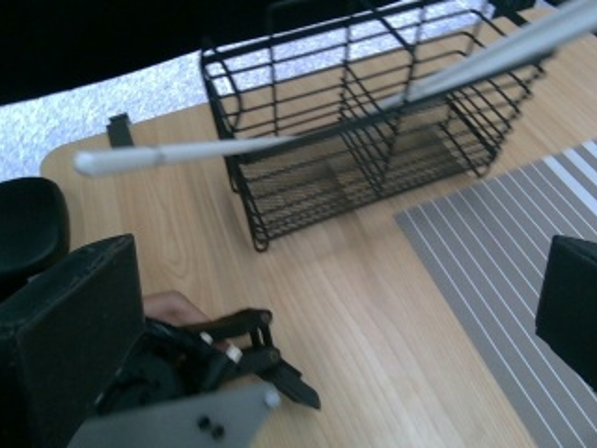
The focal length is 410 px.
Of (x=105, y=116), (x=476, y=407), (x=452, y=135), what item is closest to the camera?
(x=476, y=407)

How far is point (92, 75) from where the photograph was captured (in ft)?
3.73

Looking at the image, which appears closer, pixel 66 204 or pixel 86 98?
pixel 66 204

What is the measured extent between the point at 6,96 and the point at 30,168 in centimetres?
21.4

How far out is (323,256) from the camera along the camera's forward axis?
31.4cm

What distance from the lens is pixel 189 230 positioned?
33.0 cm

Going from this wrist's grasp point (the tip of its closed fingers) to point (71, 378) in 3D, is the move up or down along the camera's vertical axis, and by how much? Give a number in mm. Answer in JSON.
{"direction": "down", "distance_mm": 18}

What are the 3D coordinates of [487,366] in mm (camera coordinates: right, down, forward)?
(125, 94, 265)

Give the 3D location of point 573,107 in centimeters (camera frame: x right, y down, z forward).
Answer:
(26.9, -11.4, 39.1)

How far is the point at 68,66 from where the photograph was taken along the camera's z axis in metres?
1.08

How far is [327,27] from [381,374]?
0.23 metres

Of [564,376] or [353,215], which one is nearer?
[564,376]

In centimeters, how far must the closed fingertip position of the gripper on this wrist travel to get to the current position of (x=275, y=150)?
11.5

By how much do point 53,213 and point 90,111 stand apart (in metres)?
1.18

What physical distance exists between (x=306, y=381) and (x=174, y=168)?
0.22m

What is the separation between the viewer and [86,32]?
1016 mm

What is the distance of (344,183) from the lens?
349mm

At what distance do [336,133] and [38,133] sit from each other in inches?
54.35

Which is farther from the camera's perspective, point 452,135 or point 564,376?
point 452,135

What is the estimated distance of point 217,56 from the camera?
246mm

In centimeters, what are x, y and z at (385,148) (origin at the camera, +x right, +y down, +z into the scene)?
(7.9, -6.9, 36.8)

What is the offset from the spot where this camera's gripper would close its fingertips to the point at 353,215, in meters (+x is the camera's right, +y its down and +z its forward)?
(0.036, -0.013, 0.221)

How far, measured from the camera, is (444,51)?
445mm

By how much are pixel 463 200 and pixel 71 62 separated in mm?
1130

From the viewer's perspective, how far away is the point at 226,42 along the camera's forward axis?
1208mm

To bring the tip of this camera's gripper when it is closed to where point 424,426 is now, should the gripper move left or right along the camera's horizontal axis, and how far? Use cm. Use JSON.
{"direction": "right", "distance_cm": 6.8}

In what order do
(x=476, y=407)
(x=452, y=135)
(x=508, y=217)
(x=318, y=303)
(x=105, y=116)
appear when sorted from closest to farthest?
(x=476, y=407) < (x=318, y=303) < (x=508, y=217) < (x=452, y=135) < (x=105, y=116)
